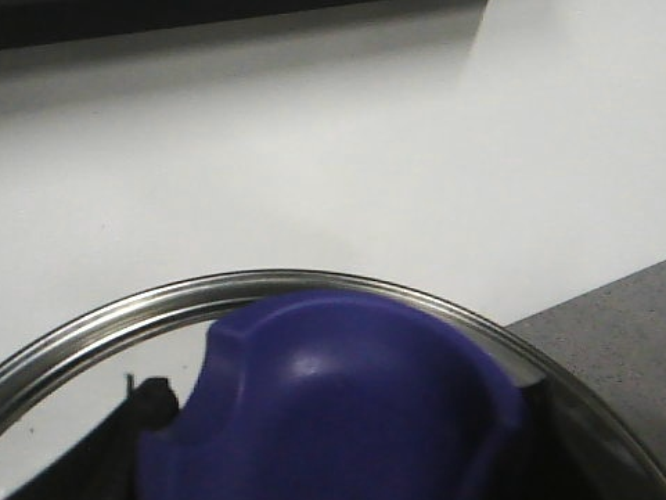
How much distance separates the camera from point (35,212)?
Looks like 35.0 centimeters.

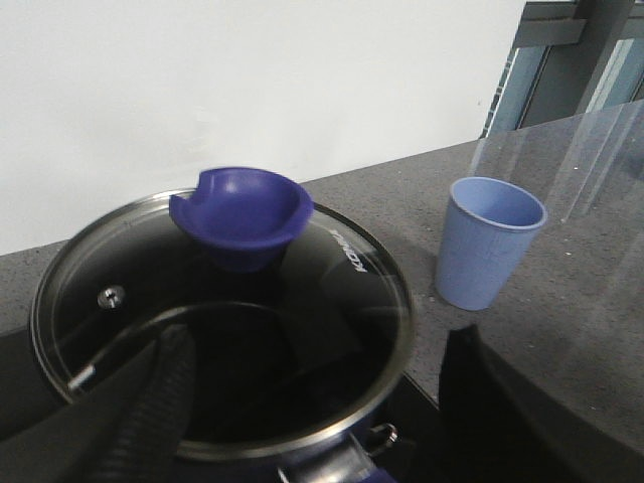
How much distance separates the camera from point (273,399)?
Looks like 18.7 centimeters.

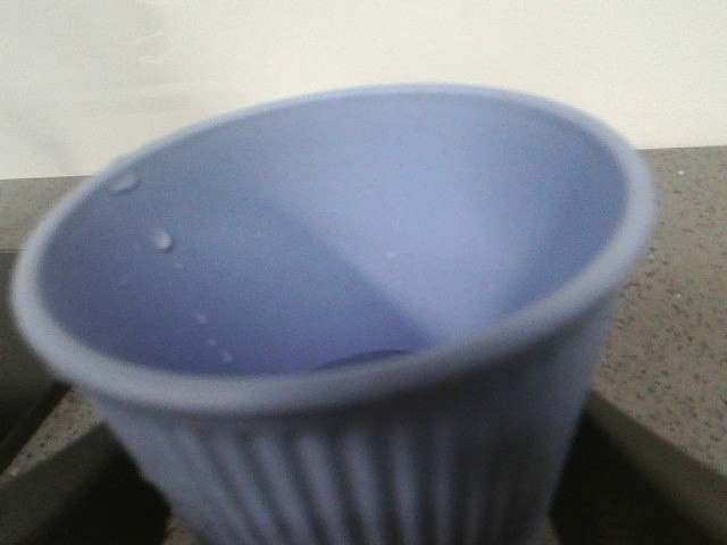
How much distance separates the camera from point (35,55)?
Looks like 34.0 centimeters.

